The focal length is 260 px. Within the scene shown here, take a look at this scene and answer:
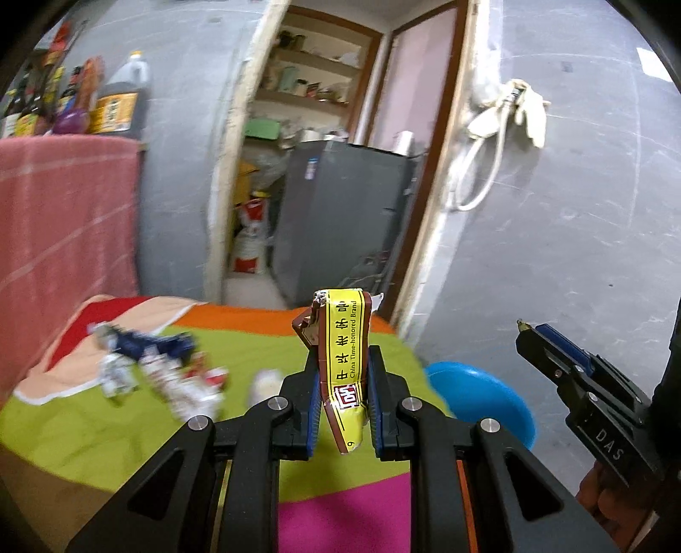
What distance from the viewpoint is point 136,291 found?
19.65 inches

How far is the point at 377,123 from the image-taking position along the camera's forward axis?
158.7cm

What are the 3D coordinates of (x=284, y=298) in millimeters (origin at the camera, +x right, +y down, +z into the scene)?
(-307, 63, 1381)

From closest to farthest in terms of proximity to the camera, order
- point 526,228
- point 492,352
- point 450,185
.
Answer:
1. point 526,228
2. point 492,352
3. point 450,185

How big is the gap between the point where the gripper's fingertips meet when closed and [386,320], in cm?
100.5

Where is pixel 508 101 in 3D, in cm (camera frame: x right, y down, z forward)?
(54.1, -60.3, 55.3)

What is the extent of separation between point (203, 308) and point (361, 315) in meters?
0.310

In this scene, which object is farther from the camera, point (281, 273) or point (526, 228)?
point (281, 273)

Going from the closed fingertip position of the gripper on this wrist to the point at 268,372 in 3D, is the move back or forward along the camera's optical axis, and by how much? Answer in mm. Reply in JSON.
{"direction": "forward", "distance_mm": 117}

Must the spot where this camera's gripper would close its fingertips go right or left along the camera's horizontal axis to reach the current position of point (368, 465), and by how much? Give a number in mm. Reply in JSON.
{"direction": "right", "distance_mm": 22}

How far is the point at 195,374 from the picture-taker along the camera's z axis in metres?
0.206

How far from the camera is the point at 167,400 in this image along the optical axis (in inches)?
6.97

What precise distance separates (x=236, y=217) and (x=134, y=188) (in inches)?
43.05

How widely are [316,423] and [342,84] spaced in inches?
88.59

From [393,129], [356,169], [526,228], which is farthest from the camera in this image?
[393,129]

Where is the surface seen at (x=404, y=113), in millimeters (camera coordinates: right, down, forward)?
(374, -1039, 1283)

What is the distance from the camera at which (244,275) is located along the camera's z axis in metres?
1.573

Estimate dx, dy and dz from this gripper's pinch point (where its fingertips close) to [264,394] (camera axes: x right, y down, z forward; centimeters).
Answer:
(-7.5, 7.0, 10.0)

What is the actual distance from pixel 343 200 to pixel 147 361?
1056 millimetres

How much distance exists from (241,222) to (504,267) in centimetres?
142.5

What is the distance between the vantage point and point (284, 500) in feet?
0.459

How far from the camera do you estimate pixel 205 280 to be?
677mm

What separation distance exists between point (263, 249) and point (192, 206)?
3.434 ft

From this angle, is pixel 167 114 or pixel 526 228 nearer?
pixel 167 114

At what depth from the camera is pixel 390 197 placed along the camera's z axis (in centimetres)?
119.3

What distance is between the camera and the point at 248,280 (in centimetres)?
152.3

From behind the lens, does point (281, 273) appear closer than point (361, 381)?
No
